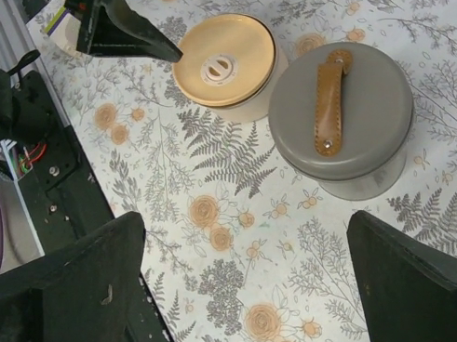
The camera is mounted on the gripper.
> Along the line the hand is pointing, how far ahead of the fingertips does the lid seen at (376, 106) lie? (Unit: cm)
13.6 cm
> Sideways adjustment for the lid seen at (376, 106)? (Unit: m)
Right by 0.092 m
